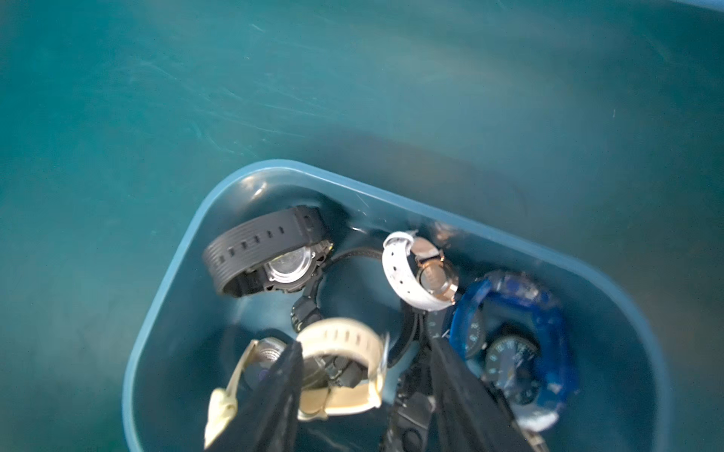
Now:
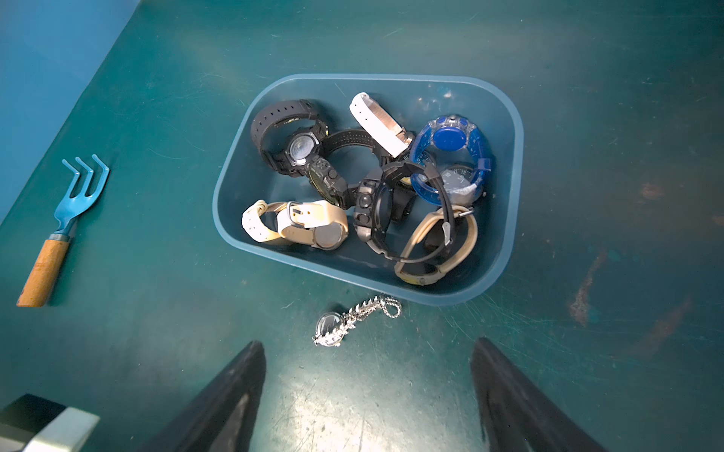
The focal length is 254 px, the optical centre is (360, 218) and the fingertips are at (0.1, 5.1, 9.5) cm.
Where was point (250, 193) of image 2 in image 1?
[198, 329]
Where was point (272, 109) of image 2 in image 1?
[245, 233]
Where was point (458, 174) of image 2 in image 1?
[514, 350]
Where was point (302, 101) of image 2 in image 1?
[297, 212]
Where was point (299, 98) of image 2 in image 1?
[293, 199]
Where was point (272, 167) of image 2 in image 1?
[238, 291]
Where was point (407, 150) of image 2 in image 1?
[451, 308]
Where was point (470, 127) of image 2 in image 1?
[551, 303]
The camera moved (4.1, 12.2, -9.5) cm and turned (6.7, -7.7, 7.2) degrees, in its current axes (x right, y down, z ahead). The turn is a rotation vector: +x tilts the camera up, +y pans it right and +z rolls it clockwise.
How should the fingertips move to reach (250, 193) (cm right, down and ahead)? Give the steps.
Same point in image 1: (198, 329)
Lens distortion: small
Without the rotation = (198, 329) rotated by (-6.7, 7.7, -7.2) degrees = (251, 375)
Disparity in y = 375 - 193 = 182 px
Pixels from centre = 375 - 218 = 157 px
Depth = (focal length × move down - pixels from centre × move ahead) / disparity = (254 × 12.2 - 157 × (-9.5)) / 182 = (3098.8 - (-1491.5)) / 182 = 4590.3 / 182 = 25.2 cm
Right of the camera = (x - centre x) × depth / focal length = (250 - 360) × 25.2 / 254 = -10.9 cm
Down from the camera = (y - centre y) × depth / focal length = (193 - 218) × 25.2 / 254 = -2.5 cm
From the fingertips = (right, down, depth) - fingertips = (-10.9, -2.5, 25.2) - (0.1, 5.1, 9.5) = (-11.0, -7.6, 15.7) cm
Would the fingertips close on that exact spot? no
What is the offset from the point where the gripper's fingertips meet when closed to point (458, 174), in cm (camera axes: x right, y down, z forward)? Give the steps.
Same point in image 1: (514, 350)
Lens distortion: small
Without the rotation = (514, 350) rotated by (-6.7, 7.7, -7.2) degrees = (600, 380)
Disparity in y = 380 - 174 = 206 px
Pixels from centre = 380 - 218 = 162 px
Depth = (focal length × move down - pixels from centre × move ahead) / disparity = (254 × 12.2 - 162 × (-9.5)) / 206 = (3098.8 - (-1539)) / 206 = 4637.8 / 206 = 22.5 cm
Right of the camera ≈ 8.7 cm
Down from the camera ≈ -3.6 cm
From the fingertips = (right, down, depth) - fingertips = (8.7, -3.6, 22.5) - (0.1, 5.1, 9.5) = (8.6, -8.7, 13.0) cm
Would the fingertips close on that exact spot? no
